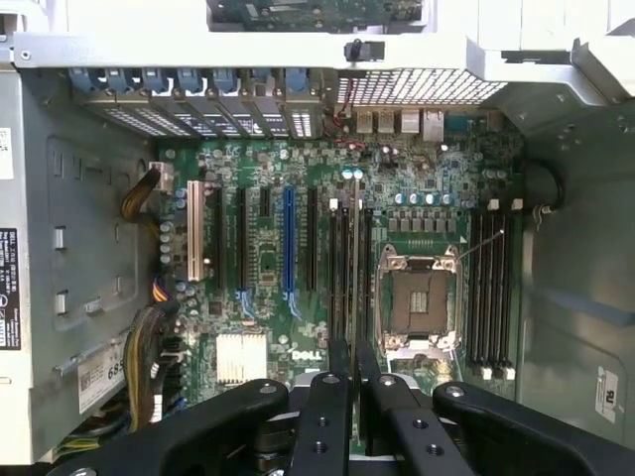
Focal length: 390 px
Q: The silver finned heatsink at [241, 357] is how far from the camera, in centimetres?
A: 35.0 cm.
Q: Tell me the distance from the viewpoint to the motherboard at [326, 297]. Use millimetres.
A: The camera is 349 mm from the motherboard at [326, 297].
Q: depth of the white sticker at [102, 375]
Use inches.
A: I'd estimate 10.9 in.
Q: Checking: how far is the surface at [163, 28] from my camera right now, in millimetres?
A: 355 mm.
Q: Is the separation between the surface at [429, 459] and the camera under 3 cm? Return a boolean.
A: False
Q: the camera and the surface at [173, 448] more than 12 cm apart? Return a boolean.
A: False
